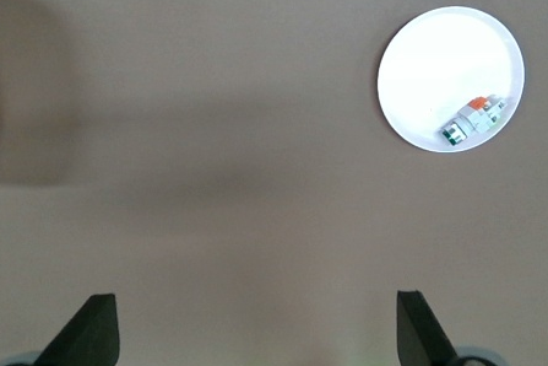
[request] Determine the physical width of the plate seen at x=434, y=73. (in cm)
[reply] 18.7
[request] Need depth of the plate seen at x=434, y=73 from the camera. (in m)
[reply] 0.609
